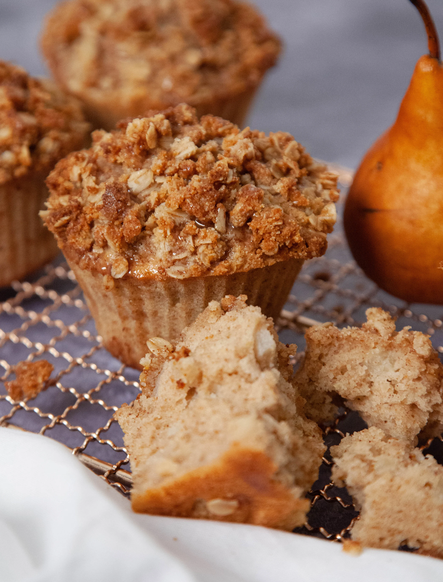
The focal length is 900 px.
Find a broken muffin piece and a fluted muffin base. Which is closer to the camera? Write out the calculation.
Broken muffin piece: pixel (222, 425), depth: about 20.1 cm
Fluted muffin base: pixel (174, 302), depth: about 25.0 cm
Comparison: 20.1 < 25.0
Answer: broken muffin piece
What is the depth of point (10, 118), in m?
0.28
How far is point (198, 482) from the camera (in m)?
0.20
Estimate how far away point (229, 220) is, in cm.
23.7
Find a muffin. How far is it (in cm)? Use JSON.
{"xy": [185, 220], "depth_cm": 23.6}
